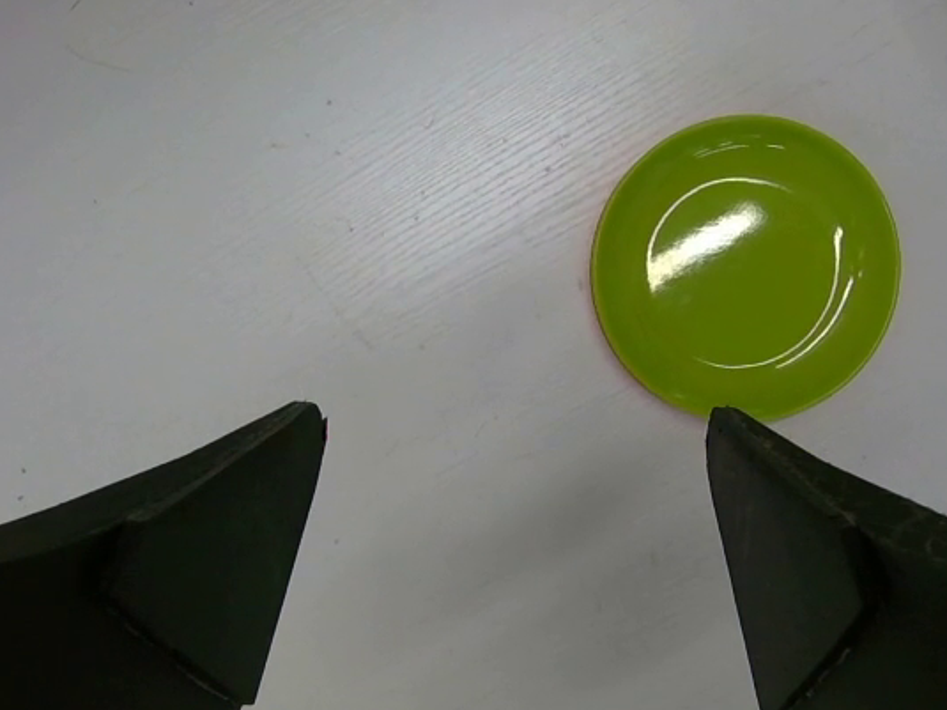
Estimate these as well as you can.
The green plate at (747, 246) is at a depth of 36 centimeters.
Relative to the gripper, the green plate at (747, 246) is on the right.
